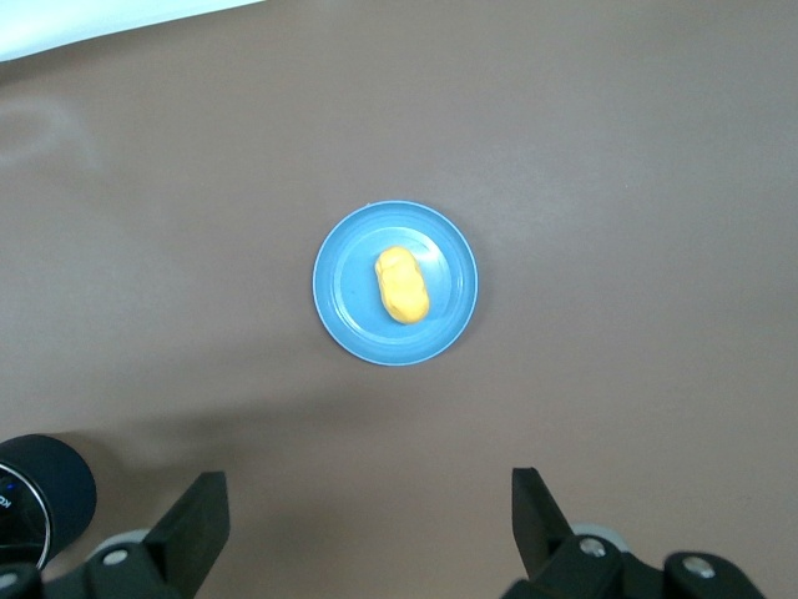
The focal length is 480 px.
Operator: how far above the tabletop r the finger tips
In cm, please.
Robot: 43.5
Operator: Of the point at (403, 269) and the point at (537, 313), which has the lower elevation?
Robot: point at (537, 313)
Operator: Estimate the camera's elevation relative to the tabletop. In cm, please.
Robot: 59.3
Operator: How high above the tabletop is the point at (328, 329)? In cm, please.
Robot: 1.9
